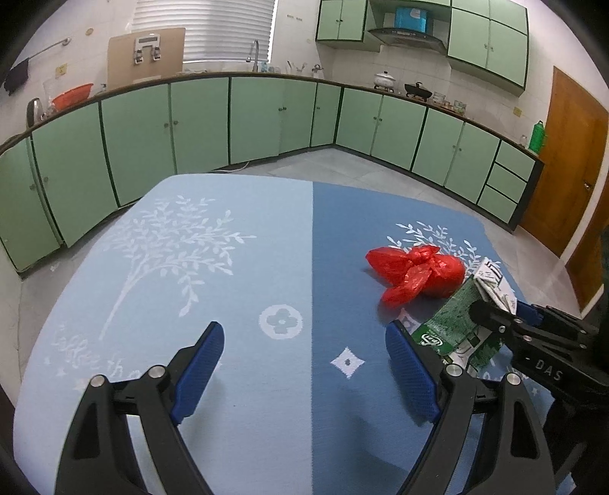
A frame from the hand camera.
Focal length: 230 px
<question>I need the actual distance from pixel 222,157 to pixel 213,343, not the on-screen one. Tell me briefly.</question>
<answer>Around 1682 millimeters.</answer>
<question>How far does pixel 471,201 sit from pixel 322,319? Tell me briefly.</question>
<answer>roughly 2200 millimeters</answer>
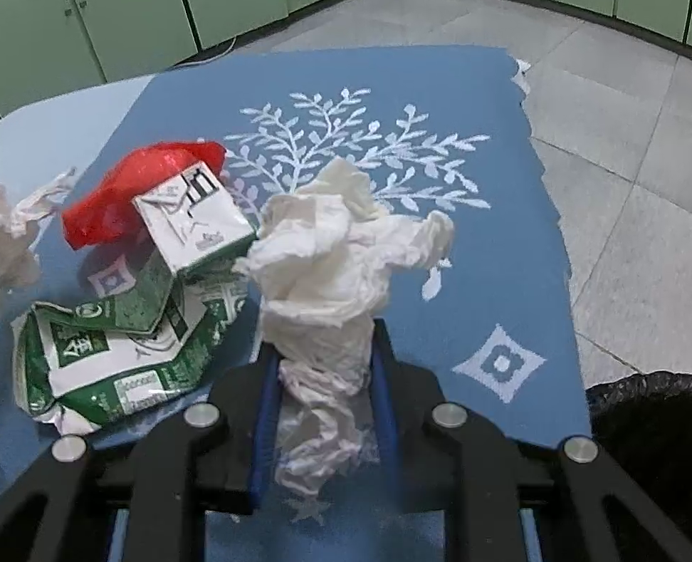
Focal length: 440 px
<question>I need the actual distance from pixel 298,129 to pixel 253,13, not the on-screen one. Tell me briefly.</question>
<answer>Around 1751 millimeters.</answer>
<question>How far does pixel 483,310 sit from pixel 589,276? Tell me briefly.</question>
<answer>roughly 718 millimeters</answer>
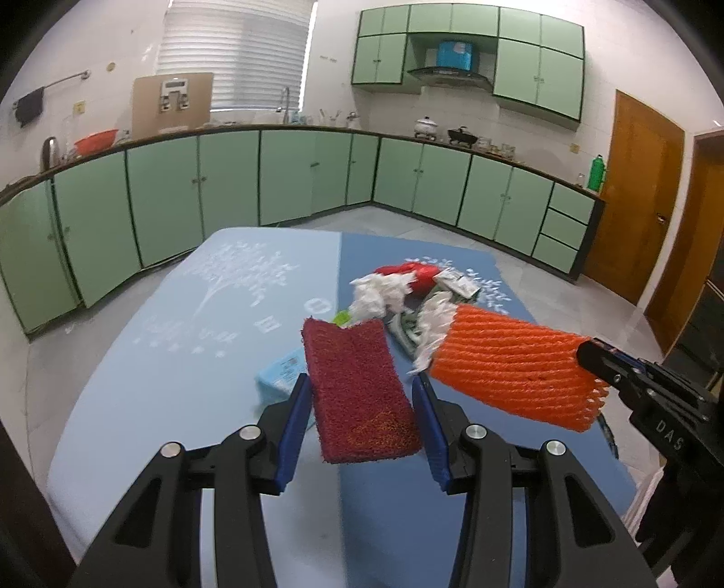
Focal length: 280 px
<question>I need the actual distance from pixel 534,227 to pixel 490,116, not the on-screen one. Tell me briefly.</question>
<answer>Around 1235 millimeters.</answer>
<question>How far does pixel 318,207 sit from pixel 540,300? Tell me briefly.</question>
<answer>roughly 1791 millimeters</answer>
